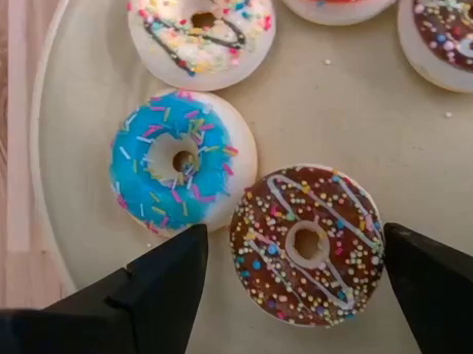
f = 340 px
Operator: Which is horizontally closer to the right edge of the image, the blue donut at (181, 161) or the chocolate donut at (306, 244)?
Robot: the chocolate donut
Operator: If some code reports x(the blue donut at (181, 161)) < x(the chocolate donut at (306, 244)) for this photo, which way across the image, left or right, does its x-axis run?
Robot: right
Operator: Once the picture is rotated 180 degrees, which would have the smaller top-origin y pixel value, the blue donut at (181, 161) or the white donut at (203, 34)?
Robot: the blue donut
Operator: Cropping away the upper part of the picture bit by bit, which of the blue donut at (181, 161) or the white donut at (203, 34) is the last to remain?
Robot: the blue donut
